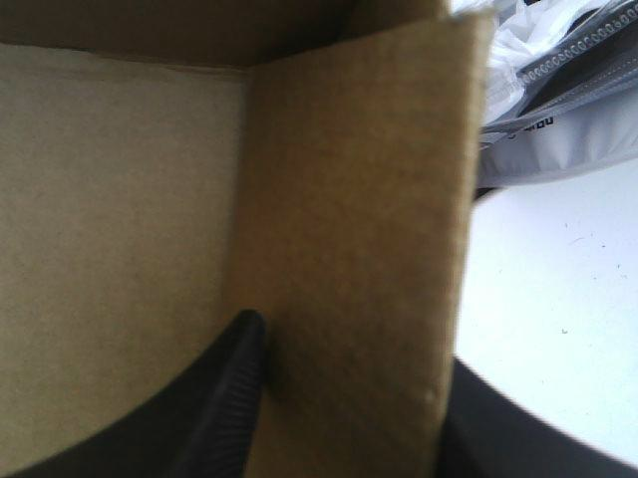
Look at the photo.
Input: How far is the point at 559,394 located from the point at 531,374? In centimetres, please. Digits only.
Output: 2.5
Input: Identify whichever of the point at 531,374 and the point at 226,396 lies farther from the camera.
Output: point at 531,374
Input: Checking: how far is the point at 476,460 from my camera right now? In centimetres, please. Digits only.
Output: 6.3
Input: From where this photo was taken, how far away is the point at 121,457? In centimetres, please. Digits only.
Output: 6.3
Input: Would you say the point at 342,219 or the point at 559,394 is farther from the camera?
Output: point at 559,394
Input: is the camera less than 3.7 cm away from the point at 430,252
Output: No.
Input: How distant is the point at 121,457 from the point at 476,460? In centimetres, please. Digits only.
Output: 4.5
